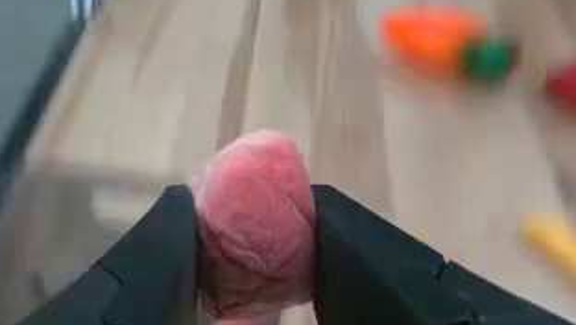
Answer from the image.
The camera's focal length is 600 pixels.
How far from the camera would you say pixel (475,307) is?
0.068 meters
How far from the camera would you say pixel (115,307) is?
0.063 meters
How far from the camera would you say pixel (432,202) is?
0.352 meters
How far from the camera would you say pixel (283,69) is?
0.435 meters
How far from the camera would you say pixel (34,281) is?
0.291 meters
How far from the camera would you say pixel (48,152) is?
0.380 meters
